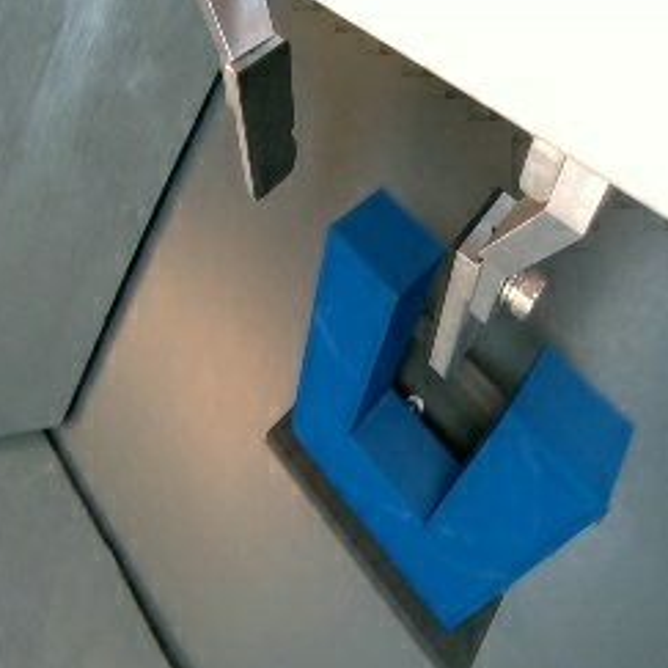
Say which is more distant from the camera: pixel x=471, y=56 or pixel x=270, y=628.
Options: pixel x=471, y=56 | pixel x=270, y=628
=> pixel x=270, y=628
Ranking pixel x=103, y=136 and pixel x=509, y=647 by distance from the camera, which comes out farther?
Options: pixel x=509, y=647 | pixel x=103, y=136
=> pixel x=103, y=136
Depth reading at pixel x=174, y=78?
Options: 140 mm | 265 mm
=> 265 mm
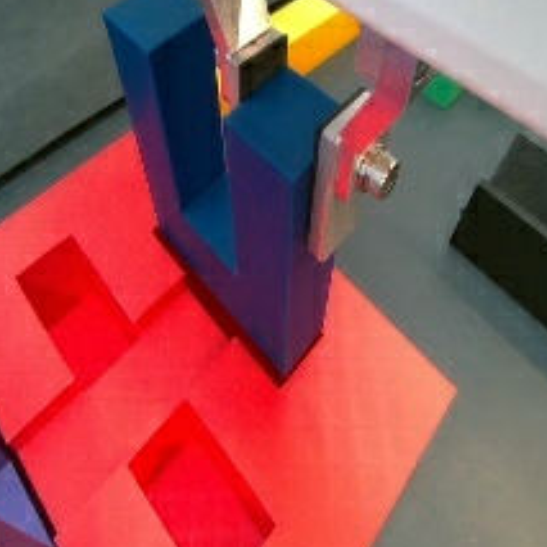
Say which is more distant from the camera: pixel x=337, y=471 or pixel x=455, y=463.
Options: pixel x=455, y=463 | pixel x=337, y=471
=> pixel x=455, y=463
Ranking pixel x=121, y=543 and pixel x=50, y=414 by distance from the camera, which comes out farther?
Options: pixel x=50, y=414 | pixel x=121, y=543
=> pixel x=50, y=414
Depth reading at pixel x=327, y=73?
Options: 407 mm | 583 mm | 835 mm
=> 407 mm
